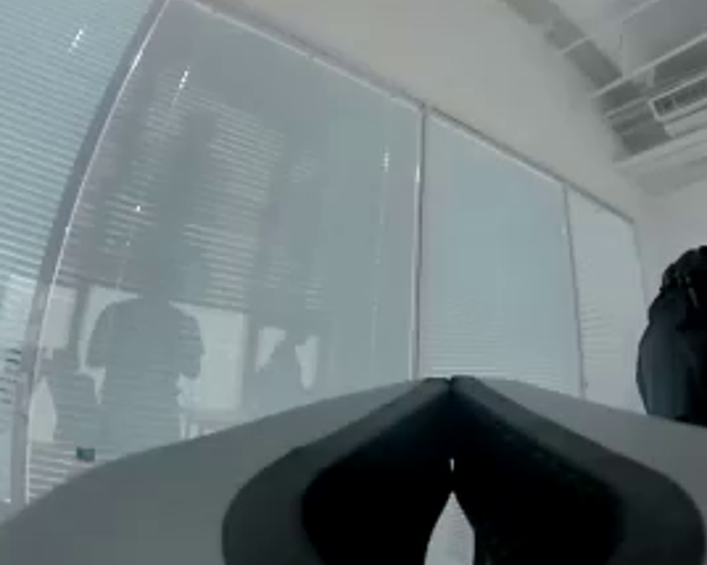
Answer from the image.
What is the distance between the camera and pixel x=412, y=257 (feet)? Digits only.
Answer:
5.4
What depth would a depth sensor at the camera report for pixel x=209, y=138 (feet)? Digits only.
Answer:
4.2
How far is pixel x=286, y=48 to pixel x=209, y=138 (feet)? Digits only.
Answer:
1.8
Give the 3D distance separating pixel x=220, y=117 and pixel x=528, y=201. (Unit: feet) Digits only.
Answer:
5.7
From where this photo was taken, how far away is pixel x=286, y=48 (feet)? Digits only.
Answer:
4.8
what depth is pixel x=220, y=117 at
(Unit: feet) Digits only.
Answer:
4.3
